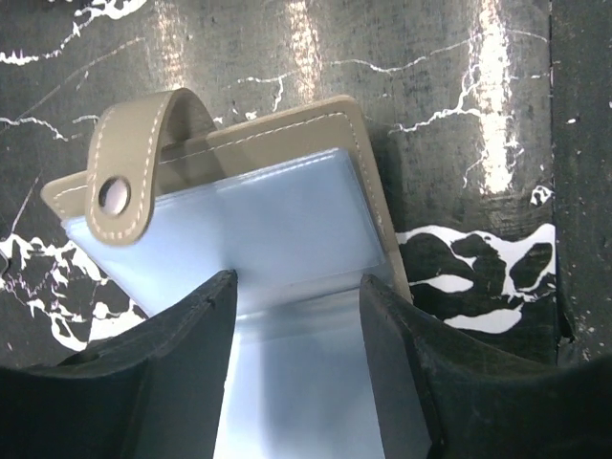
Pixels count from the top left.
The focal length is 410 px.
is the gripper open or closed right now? It's open, with a clear gap between the two fingers.
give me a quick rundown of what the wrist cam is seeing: Two dark gripper fingers reach in from the bottom over a taupe holder with a snap strap and a pale bluish-white flat panel. It's all on a dark marble-look surface with white veins and some light glare.
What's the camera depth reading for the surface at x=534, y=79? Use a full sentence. Looking through the camera, the surface at x=534, y=79 is about 5 inches away.
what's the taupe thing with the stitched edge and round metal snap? It looks like a small card holder or wallet with a strap closure.
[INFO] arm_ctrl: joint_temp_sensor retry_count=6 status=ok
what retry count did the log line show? 6 retries
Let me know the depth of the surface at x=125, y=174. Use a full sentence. The photo places the surface at x=125, y=174 at a depth of 4 inches.
